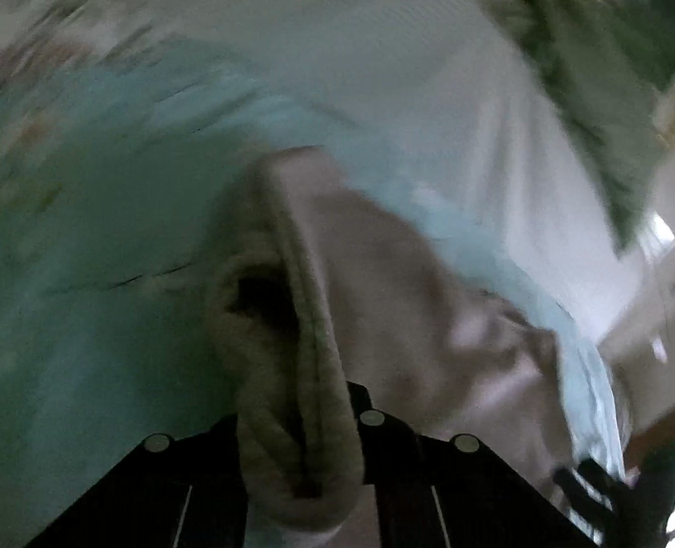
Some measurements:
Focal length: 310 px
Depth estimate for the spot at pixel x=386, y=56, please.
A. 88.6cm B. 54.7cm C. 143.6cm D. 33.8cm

D

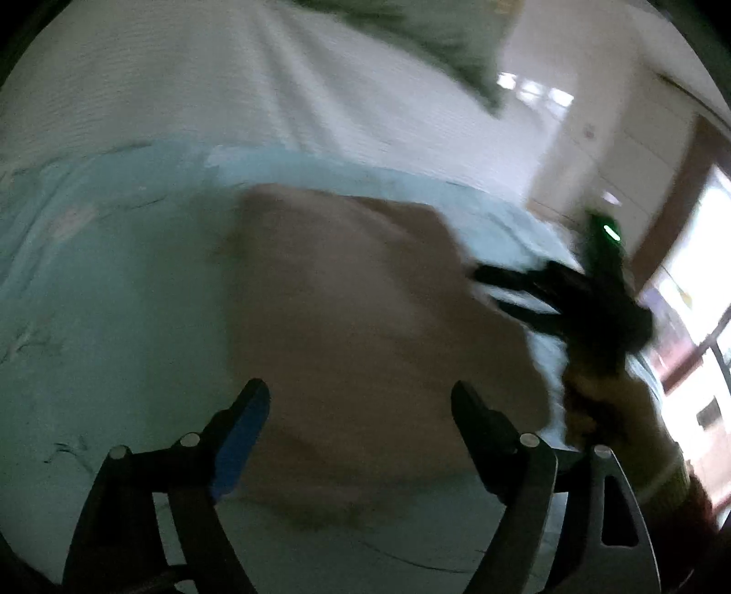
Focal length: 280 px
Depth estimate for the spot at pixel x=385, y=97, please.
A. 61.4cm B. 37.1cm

B

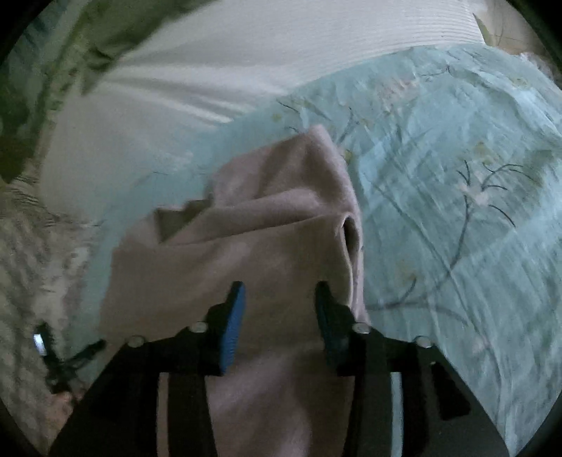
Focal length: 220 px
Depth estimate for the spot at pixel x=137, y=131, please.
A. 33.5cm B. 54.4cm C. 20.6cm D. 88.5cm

A

